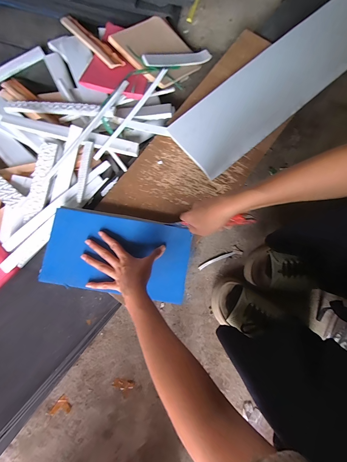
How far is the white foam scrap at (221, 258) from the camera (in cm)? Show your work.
Edge pixels: (197, 267), (240, 250)
Real size: about 11.1 cm
Apparent size = sqrt((240 - 197)^2 + (267 - 250)^2) = 46 px
Focal length: about 230 px
Distance from the camera = focal length * real size / apparent size = 230 * 11.1 / 46 = 55.5 cm
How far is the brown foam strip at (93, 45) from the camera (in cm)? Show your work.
Edge pixels: (65, 16), (120, 66)
Real size: about 18.7 cm
Apparent size = sqrt((120 - 65)^2 + (66 - 16)^2) = 74 px
Distance from the camera = focal length * real size / apparent size = 230 * 18.7 / 74 = 58.1 cm
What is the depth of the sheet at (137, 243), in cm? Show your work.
Edge pixels: (47, 243), (188, 266)
Real size: about 29.0 cm
Apparent size = sqrt((188 - 47)^2 + (266 - 243)^2) = 143 px
Distance from the camera = focal length * real size / apparent size = 230 * 29.0 / 143 = 46.6 cm
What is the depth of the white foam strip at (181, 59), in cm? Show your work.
Edge pixels: (142, 62), (212, 56)
Real size: about 17.1 cm
Apparent size = sqrt((212 - 142)^2 + (62 - 56)^2) = 70 px
Distance from the camera = focal length * real size / apparent size = 230 * 17.1 / 70 = 56.2 cm
